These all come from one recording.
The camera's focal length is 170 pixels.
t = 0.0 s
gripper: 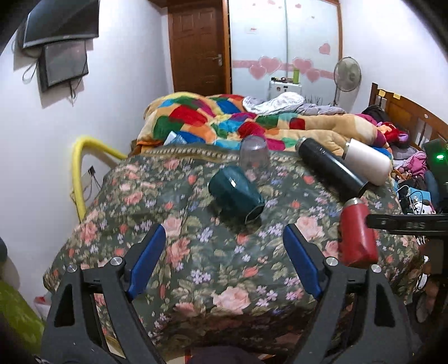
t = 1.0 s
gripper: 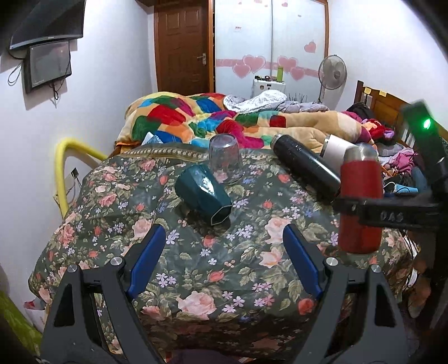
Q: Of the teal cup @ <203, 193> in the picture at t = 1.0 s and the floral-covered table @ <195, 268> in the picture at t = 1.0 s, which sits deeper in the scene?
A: the teal cup
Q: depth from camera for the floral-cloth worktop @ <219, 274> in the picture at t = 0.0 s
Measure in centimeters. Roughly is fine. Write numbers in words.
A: twenty-two centimetres
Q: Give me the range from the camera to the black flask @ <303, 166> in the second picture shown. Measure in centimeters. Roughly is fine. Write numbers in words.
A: thirty-two centimetres
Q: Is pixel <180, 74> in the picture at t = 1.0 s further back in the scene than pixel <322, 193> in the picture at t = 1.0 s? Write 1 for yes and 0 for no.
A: 1
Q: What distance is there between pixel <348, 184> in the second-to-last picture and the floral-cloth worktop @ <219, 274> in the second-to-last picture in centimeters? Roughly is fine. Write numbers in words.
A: twenty-nine centimetres
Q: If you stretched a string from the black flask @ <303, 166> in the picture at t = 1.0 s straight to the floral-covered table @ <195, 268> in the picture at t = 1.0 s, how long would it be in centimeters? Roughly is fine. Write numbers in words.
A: twenty-seven centimetres
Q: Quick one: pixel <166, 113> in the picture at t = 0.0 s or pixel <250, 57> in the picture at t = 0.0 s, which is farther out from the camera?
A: pixel <250, 57> in the picture at t = 0.0 s
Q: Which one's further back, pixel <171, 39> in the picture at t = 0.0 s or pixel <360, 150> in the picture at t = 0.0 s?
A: pixel <171, 39> in the picture at t = 0.0 s
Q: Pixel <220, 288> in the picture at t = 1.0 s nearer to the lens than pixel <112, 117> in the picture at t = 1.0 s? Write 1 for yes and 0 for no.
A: 1
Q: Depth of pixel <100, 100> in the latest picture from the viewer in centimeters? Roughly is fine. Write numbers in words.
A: one hundred thirteen centimetres
